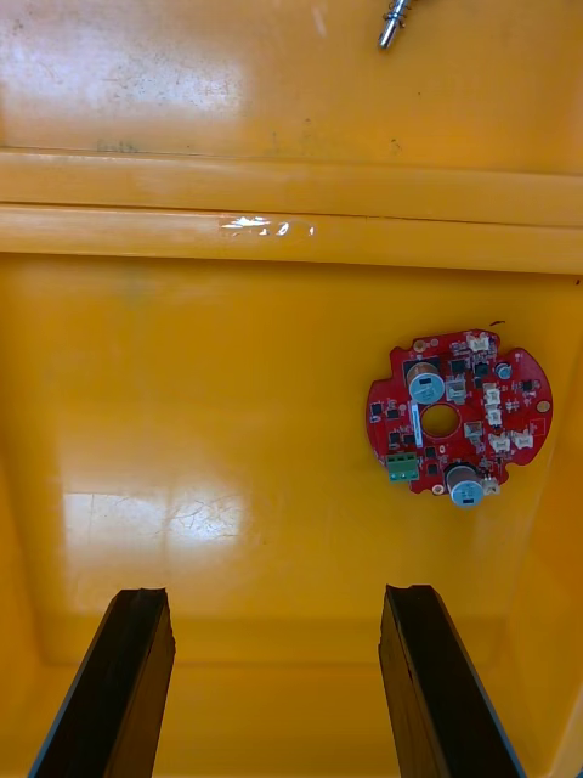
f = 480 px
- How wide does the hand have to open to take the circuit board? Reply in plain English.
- The true width of the circuit board is 84 millimeters.
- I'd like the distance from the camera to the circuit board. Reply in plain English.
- The depth of the circuit board is 232 millimeters.
